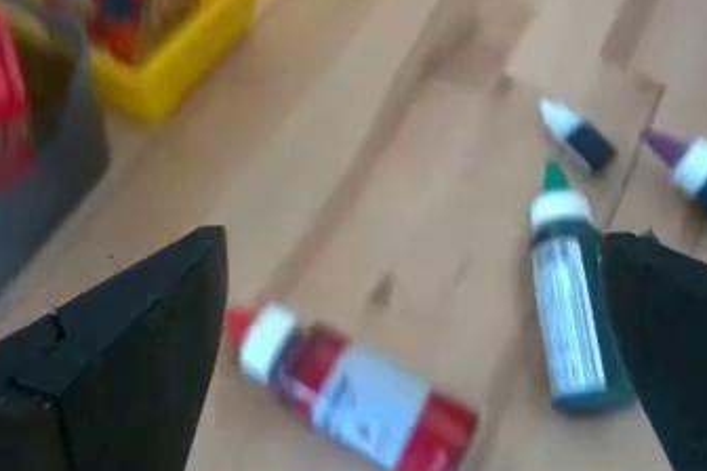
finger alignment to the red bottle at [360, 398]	1 cm to the left; 13 cm down
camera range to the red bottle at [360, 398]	26 cm
